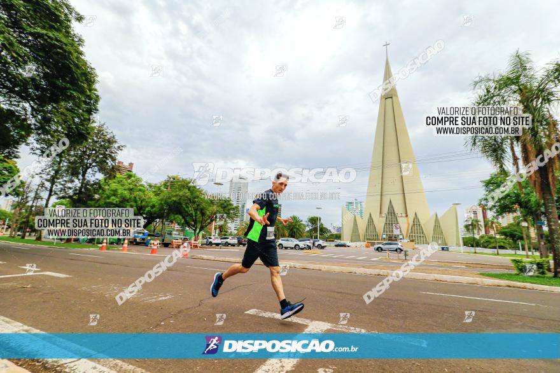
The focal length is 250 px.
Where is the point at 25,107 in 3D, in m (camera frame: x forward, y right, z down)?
(14.84, -15.09, -4.67)

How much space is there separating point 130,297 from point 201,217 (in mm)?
32647

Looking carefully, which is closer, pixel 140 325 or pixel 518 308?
pixel 140 325

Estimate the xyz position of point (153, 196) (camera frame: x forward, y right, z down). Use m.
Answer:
(37.53, -19.01, 1.43)

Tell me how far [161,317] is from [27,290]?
12.1ft

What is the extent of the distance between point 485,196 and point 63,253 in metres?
34.8

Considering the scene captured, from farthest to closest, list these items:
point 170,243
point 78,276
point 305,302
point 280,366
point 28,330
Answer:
point 170,243
point 78,276
point 305,302
point 28,330
point 280,366

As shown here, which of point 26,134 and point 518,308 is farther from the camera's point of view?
point 26,134

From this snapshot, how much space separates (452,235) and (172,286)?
291ft

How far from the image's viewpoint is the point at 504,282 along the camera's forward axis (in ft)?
28.9

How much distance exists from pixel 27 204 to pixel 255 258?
53.1 metres

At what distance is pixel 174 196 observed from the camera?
109ft

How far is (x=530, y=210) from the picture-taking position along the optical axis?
2006 cm

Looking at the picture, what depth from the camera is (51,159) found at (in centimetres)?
2512

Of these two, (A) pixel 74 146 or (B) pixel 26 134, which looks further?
(A) pixel 74 146

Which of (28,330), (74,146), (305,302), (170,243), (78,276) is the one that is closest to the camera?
(28,330)

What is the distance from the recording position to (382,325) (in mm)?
3703

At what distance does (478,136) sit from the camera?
1251cm

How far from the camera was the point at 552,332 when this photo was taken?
3.79m

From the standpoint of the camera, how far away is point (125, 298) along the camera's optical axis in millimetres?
4684

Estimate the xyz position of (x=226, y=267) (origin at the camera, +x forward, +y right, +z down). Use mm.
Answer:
(10898, -2338, 3514)

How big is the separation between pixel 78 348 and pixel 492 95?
52.3 ft

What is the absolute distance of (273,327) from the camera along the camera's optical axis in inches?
134
